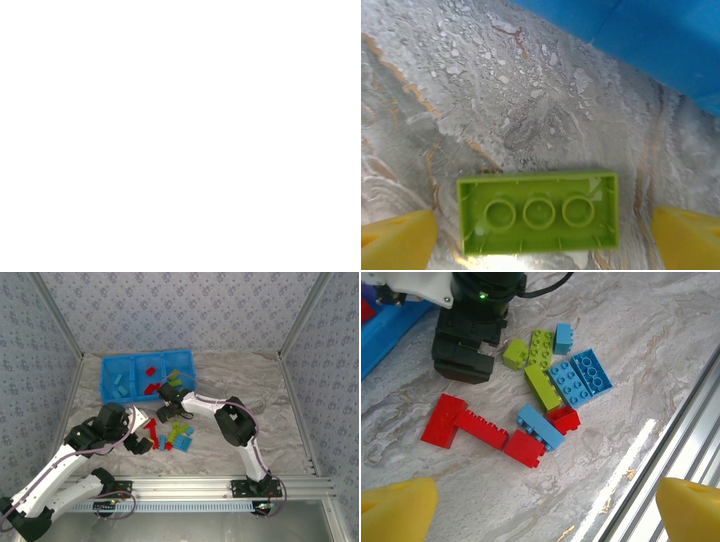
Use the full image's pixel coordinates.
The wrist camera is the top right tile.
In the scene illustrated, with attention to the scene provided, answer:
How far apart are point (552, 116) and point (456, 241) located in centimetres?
7.3

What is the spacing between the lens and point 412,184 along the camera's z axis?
3.92 inches

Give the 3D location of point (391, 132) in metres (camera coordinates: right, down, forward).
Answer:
(-0.068, -0.001, 0.098)

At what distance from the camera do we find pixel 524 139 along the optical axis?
10.0 cm

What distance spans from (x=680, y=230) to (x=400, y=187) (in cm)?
11.6

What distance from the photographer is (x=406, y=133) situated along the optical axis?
9.9 centimetres

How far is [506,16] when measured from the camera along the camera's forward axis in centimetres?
9.7

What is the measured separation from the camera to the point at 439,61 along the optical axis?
0.319ft

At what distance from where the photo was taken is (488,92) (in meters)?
0.10

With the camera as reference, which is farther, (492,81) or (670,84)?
(492,81)

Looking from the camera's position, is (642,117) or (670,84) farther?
(642,117)

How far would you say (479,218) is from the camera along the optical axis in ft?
0.30

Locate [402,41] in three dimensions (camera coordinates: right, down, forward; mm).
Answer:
(-62, -42, 96)

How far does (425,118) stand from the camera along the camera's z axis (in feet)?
0.32

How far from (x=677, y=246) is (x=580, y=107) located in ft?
0.21

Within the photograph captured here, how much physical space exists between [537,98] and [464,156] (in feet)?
0.14
